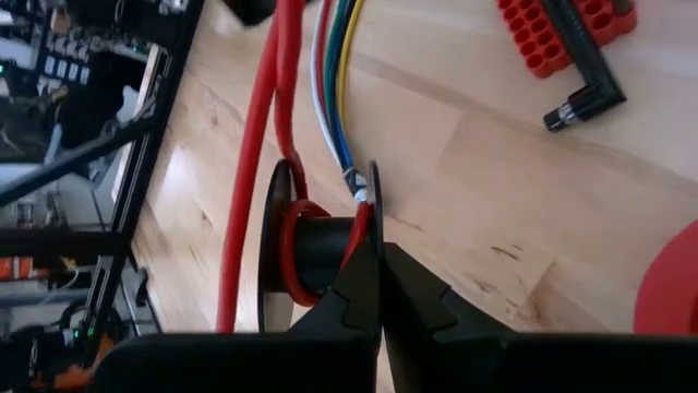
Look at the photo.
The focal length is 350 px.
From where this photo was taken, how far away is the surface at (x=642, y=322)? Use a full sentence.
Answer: The surface at (x=642, y=322) sits 10.4 cm from the camera.
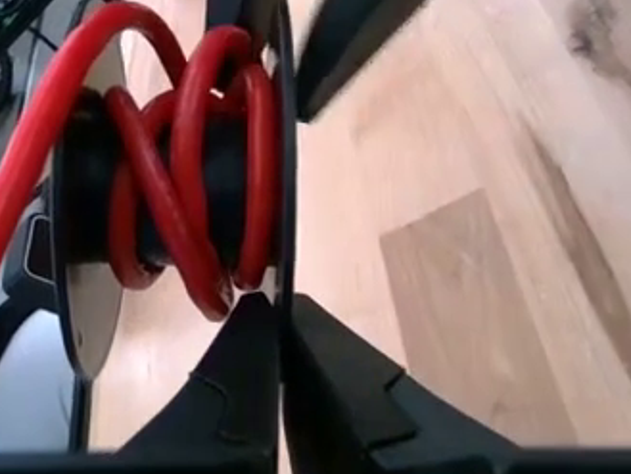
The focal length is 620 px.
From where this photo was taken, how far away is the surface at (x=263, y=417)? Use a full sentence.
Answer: The surface at (x=263, y=417) sits 6.6 cm from the camera.
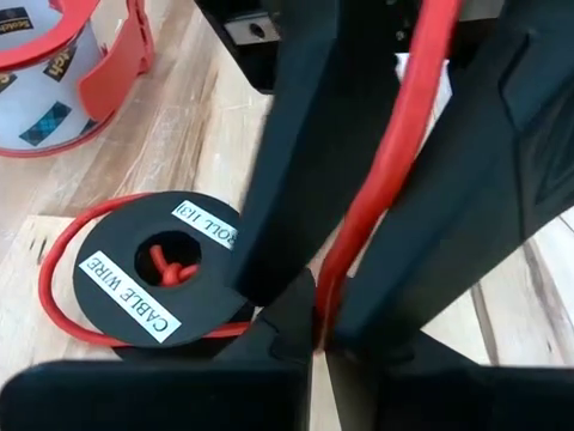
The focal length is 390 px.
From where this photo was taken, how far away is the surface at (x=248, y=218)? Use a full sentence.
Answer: The surface at (x=248, y=218) sits 6.9 cm from the camera.
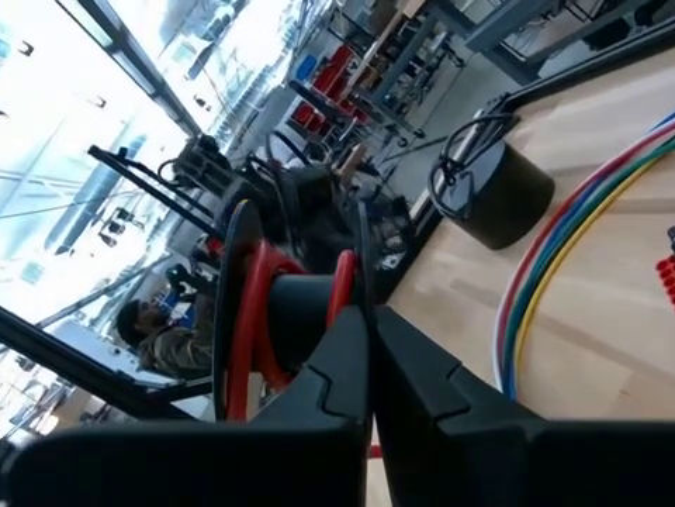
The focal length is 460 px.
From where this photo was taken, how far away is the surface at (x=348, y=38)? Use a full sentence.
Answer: The surface at (x=348, y=38) sits 515.3 cm from the camera.
